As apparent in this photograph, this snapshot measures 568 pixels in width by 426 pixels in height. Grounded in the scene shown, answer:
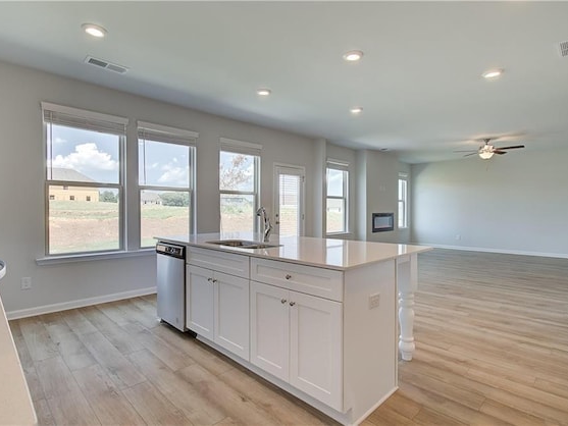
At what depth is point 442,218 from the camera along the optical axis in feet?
32.4

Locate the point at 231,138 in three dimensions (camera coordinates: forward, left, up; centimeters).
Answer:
(534, 85, 123)

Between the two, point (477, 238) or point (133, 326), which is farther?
point (477, 238)

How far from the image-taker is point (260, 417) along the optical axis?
1.87 m

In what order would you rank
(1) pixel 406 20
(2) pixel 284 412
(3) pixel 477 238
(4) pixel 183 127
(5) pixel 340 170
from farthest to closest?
(3) pixel 477 238, (5) pixel 340 170, (4) pixel 183 127, (1) pixel 406 20, (2) pixel 284 412

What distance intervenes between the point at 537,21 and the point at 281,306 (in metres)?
2.84

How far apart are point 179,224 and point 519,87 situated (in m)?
4.65

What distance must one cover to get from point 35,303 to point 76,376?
1753 millimetres

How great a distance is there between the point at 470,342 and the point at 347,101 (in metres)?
3.14

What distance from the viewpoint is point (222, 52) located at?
3.00 meters

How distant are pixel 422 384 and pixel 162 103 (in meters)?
4.35

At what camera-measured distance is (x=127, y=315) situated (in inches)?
139

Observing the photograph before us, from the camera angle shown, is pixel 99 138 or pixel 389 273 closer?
pixel 389 273

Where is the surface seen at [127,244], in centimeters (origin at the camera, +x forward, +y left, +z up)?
(417, 200, -40)

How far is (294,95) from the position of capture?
4.17m

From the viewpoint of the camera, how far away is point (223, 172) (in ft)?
17.4

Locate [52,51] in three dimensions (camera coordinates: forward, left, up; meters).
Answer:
(3.03, 2.16, 1.51)

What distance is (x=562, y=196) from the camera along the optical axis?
7.94 meters

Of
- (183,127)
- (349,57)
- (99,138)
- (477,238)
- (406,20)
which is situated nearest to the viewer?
(406,20)

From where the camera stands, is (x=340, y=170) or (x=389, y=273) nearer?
(x=389, y=273)

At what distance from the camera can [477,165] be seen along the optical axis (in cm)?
915

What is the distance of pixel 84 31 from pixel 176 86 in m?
1.25

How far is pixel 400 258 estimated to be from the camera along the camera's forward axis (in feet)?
7.18
